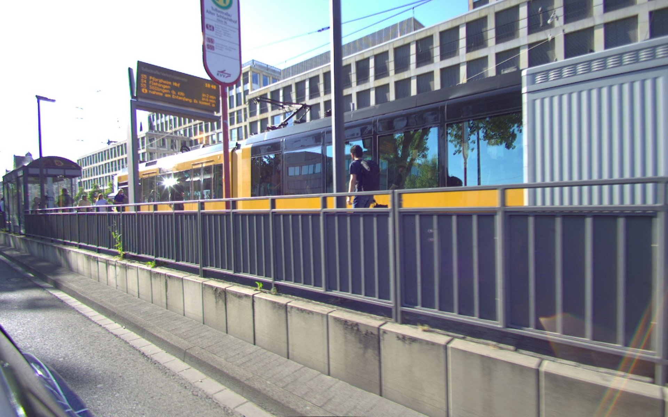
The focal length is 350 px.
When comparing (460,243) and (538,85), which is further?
(538,85)

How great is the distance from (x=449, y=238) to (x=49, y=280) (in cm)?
860

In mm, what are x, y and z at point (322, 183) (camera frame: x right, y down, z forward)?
(-165, -611, 9116)

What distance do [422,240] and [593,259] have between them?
94 centimetres

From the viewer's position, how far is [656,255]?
162cm

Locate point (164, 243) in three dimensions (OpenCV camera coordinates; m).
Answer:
(-2.41, 0.52, 5.08)

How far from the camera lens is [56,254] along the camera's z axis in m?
8.99

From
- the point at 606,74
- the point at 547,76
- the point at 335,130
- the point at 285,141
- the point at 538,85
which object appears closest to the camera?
the point at 606,74

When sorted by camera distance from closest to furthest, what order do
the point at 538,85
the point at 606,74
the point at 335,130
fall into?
1. the point at 606,74
2. the point at 538,85
3. the point at 335,130

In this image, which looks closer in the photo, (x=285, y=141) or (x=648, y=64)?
(x=648, y=64)

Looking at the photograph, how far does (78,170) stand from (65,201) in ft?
5.34

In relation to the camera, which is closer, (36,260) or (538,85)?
(538,85)

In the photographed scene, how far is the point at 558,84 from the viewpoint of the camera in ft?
6.83

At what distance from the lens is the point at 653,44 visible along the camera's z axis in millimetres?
1815

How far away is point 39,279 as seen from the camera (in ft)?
26.3

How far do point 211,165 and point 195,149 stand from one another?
3058 millimetres

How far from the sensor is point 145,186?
1746 centimetres

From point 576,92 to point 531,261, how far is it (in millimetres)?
1000

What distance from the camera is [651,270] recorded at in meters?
1.61

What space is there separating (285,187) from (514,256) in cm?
875

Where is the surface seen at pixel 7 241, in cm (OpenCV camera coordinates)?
(-1354, 141, 1464)

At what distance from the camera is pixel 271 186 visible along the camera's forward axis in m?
10.8

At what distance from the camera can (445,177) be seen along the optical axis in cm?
702
